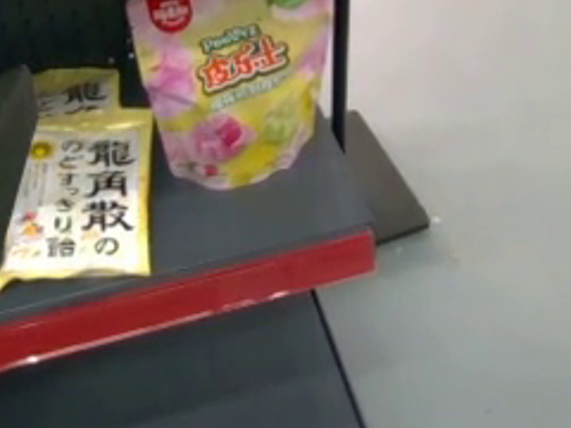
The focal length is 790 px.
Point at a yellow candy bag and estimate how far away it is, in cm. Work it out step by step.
Location: (234, 36)
Opposite edges: (151, 100), (325, 60)
Apparent size = √((325 − 151)² + (100 − 60)²) = 179 px
Physical size ≈ 15.9 cm
Depth = focal length × physical size / apparent size = 790 × 15.9 / 179 = 70.2 cm
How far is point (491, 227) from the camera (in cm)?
143.6
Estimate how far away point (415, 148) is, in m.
1.582
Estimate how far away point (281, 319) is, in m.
1.115
